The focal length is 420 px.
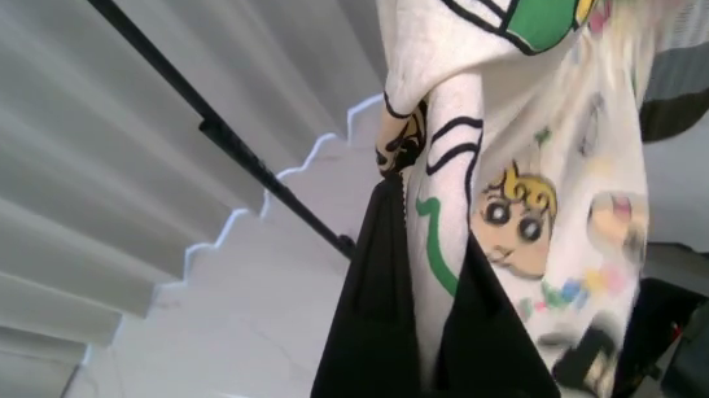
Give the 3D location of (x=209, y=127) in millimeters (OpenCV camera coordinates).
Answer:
(-221, -109, 652)

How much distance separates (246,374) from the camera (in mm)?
1236

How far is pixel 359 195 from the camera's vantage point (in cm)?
141.2

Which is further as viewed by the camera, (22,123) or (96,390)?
(96,390)

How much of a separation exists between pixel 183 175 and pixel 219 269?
0.350 metres

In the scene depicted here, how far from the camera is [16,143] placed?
1.038m

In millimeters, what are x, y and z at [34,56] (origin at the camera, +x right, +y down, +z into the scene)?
(-715, -320, 963)

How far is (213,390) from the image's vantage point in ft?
4.102

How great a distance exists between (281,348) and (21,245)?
0.762 meters

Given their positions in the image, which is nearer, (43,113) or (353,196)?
(43,113)

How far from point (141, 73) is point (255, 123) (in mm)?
367

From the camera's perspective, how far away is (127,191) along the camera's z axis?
127.0 cm

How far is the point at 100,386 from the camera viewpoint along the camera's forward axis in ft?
4.654

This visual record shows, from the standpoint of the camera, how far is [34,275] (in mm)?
1215

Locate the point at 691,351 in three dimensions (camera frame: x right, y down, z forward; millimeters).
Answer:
(250, 114, 298)

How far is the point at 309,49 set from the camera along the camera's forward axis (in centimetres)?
133.2

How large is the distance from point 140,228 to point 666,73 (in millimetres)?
1503

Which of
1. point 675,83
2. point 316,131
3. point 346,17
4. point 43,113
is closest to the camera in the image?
point 675,83

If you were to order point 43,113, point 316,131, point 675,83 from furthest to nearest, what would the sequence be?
point 316,131 → point 43,113 → point 675,83

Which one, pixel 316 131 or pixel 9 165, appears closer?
pixel 9 165

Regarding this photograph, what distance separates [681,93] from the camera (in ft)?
3.053

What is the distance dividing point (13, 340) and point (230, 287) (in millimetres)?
646

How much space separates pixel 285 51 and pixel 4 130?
0.731 m
